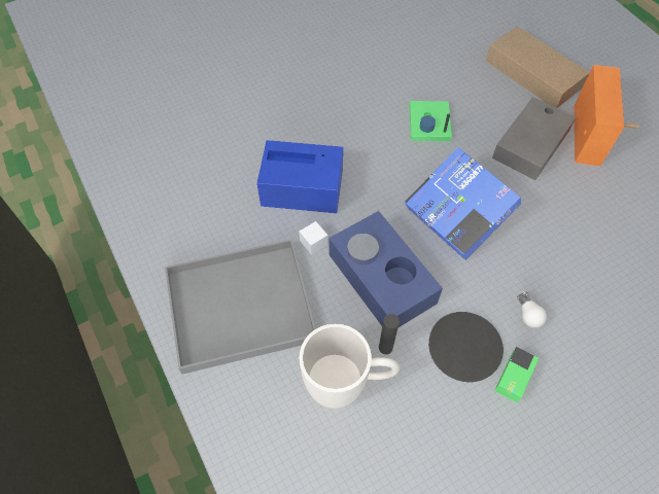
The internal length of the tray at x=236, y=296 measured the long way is 18.0 cm.
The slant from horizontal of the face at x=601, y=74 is 0°.
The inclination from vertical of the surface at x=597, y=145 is 0°.
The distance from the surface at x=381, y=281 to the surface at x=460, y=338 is 13.3 cm.
